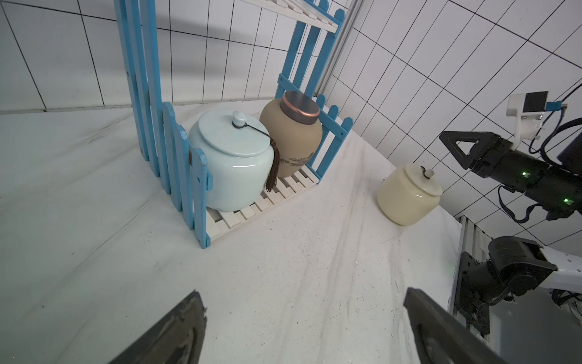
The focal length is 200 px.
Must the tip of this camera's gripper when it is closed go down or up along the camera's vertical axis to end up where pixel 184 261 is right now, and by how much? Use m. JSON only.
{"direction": "down", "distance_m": 0.049}

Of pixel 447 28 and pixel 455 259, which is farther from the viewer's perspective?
pixel 447 28

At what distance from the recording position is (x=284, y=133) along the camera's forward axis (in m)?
0.346

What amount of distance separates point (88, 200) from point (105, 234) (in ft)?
0.185

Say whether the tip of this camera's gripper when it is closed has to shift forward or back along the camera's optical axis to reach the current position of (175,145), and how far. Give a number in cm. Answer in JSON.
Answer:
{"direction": "forward", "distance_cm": 12.0}

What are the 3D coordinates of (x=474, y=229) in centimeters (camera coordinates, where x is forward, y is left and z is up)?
(67.1, -57.2, -14.5)

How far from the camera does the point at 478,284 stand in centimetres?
44.4

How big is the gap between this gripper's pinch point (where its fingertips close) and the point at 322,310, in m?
0.251

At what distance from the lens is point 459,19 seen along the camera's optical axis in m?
0.559

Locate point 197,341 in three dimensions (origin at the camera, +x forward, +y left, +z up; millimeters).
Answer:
(90, 46, -66)

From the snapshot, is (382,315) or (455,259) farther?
(455,259)

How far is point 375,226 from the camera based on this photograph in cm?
48.3

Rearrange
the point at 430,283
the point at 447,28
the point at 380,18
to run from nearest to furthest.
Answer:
the point at 430,283 < the point at 447,28 < the point at 380,18

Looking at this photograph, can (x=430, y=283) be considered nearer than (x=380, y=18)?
Yes

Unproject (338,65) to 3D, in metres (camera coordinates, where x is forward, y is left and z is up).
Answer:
(0.779, -0.144, 0.419)

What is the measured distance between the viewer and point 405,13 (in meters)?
0.620

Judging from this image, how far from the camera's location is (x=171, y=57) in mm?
430

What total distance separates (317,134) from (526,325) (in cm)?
63.0

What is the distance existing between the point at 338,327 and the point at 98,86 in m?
0.563

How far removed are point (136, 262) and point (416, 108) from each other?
2.618ft

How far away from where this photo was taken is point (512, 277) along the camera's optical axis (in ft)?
1.261

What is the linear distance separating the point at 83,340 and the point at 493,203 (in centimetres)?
93.7

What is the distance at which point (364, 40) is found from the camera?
27.68 inches

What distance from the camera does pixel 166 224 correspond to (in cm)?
29.4

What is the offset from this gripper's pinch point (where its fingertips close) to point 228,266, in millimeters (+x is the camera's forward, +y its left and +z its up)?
(198, 103, -62)

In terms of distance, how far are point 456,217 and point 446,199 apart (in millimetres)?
72

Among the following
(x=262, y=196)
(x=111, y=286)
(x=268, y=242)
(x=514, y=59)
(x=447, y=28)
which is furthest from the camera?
(x=447, y=28)
